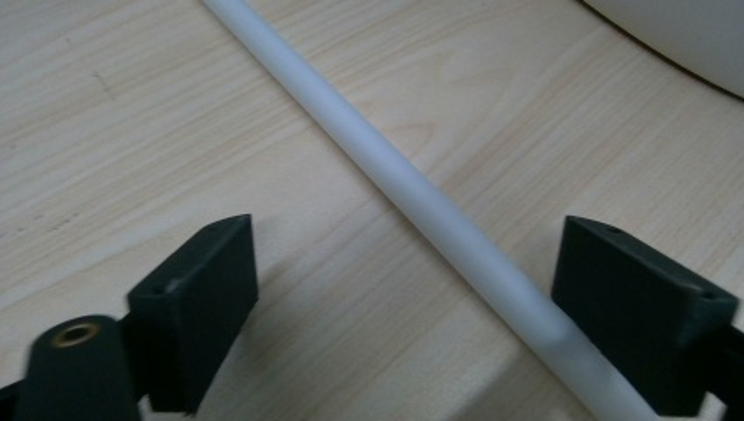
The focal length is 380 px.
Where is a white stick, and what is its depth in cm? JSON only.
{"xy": [541, 323], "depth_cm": 9.0}
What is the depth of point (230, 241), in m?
0.078
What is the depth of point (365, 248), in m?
0.110
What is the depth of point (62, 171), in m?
0.122
